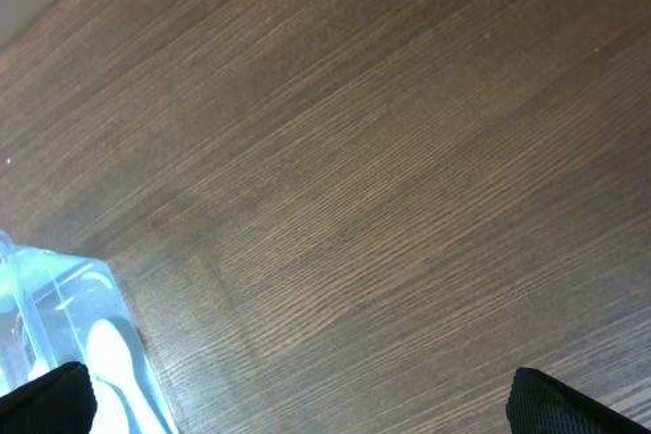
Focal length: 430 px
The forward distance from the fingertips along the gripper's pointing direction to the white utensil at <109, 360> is 18.2 cm.
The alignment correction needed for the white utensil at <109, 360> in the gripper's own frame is 14.7 cm to the left and 15.6 cm down.
